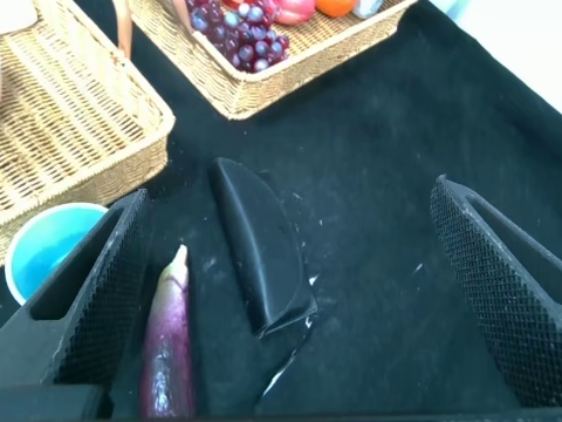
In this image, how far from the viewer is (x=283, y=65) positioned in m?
0.425

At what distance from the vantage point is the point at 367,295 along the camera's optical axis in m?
0.404

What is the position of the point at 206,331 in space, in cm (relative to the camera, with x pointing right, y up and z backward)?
(-6.7, -10.7, -33.5)

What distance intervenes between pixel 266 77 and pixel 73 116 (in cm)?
20.8

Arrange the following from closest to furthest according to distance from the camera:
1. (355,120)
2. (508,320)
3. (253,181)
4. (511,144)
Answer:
(508,320), (253,181), (355,120), (511,144)

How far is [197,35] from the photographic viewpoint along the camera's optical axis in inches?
15.89

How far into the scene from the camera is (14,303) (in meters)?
0.295

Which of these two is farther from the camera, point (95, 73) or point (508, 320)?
point (95, 73)

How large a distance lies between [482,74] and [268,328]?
60.4 centimetres

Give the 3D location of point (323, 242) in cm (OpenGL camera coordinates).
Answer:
(4.6, -3.4, -41.8)

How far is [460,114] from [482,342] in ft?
1.144

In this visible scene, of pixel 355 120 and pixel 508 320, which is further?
pixel 355 120

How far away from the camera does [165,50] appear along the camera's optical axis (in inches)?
18.23

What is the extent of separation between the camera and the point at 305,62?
461 millimetres

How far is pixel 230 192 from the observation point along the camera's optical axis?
1.223 feet

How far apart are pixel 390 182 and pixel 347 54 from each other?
20.5 cm

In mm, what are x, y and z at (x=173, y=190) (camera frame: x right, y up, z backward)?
(-112, 21, -388)

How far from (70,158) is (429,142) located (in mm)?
460

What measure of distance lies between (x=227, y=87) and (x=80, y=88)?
160mm

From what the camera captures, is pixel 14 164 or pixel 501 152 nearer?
pixel 14 164

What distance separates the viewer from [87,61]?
397 mm

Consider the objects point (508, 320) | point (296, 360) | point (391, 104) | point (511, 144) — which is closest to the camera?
point (508, 320)

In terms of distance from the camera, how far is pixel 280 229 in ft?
1.220
